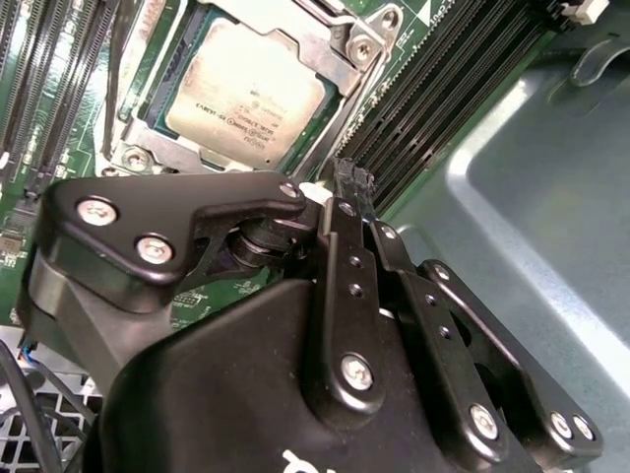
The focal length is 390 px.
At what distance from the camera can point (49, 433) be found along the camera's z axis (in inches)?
5.94

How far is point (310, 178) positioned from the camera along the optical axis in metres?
0.159

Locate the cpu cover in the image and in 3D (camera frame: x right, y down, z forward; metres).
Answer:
[340,44], at (0.009, -0.061, 0.125)

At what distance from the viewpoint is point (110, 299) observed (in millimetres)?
70

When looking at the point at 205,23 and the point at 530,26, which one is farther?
the point at 530,26

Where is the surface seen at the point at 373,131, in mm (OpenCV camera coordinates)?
(24, -40, 153)

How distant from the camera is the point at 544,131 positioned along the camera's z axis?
0.148 m

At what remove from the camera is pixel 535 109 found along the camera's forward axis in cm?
15.3

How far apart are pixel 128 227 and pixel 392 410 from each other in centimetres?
6.0

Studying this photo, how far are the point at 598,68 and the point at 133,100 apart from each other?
0.506ft

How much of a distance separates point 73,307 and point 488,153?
0.158m

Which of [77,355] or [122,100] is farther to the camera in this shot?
[122,100]

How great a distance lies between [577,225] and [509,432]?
0.086m

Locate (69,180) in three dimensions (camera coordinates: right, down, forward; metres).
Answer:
(-0.047, -0.010, 0.075)

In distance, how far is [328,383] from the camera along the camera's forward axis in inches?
2.47

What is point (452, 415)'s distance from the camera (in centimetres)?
6.9

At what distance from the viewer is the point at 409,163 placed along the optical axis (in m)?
0.167

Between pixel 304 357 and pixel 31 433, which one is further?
pixel 31 433
